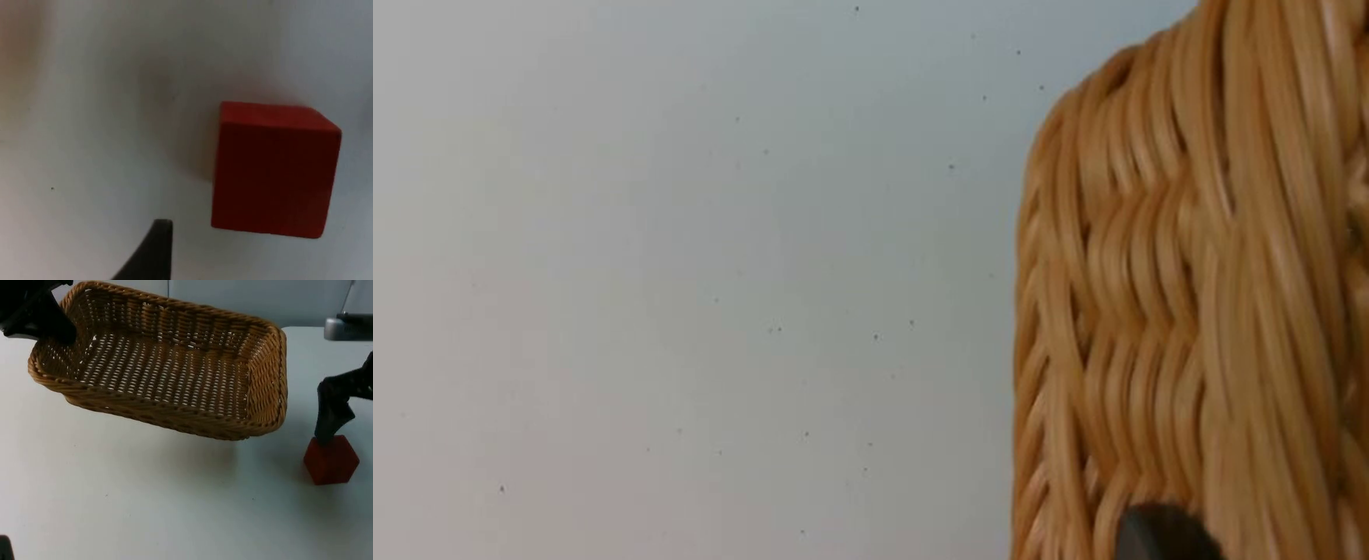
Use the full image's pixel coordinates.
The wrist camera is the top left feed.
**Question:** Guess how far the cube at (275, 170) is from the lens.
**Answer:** about 15.3 cm

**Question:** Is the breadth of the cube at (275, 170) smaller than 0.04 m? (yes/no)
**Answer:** no

